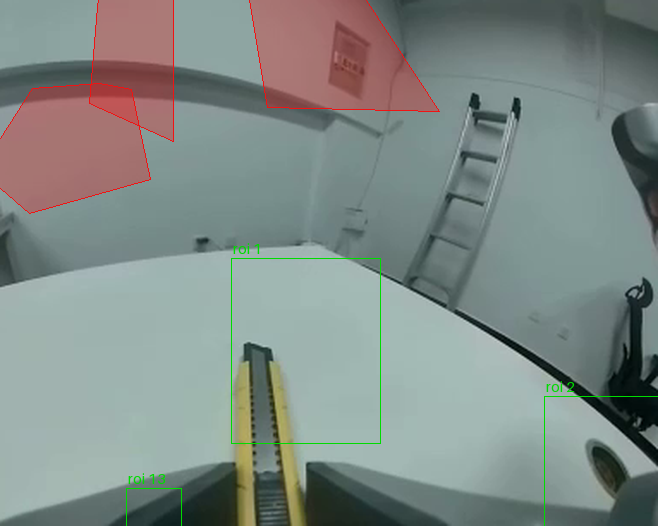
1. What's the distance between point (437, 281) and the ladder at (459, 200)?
They're about 0.700 m apart.
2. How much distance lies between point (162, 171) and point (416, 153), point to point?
It comes to 2.132 m.
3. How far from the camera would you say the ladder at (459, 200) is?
The depth is 2.208 m.
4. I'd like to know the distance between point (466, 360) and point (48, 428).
About 0.332 m apart.
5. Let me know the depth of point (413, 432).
Roughly 0.141 m from the viewpoint.
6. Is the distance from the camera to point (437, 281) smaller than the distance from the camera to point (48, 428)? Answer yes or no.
No.
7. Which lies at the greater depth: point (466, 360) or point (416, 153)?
That would be point (416, 153).
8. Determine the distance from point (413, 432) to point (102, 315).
That's roughly 0.266 m.
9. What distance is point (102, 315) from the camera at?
Estimated at 0.172 m.
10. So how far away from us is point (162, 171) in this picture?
It's about 1.364 m away.
